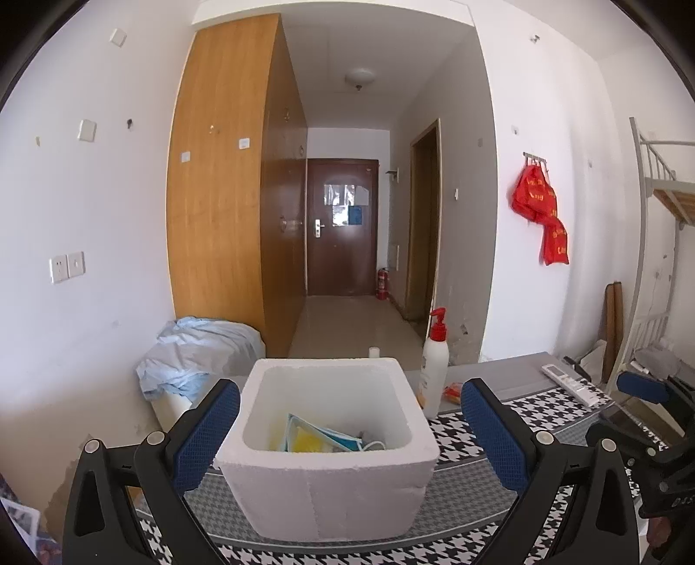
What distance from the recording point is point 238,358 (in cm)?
117.2

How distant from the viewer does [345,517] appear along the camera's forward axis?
19.2 cm

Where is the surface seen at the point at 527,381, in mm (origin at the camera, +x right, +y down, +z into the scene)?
(426, 189, 516)

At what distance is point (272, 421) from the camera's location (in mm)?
284

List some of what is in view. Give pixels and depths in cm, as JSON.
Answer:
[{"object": "white foam box", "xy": [326, 491], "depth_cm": 17.5}, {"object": "cloth-covered bin", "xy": [196, 357], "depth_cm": 106.7}, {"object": "blue face mask", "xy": [330, 437], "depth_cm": 28.5}]

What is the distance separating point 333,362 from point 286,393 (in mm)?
72

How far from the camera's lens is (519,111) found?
41.74 inches

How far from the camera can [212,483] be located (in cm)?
27.6

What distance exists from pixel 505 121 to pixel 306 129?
291.2 cm

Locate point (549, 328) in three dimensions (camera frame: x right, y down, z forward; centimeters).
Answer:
(140.3, 18.3, 148.4)

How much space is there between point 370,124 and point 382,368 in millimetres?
3916

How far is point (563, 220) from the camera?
1270 mm

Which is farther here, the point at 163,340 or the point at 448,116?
the point at 448,116

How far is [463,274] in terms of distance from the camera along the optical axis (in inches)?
66.92

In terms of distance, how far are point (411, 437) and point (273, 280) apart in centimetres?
156.1

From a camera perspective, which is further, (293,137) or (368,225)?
(368,225)

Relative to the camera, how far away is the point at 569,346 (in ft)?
5.116

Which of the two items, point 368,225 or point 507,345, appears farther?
point 368,225
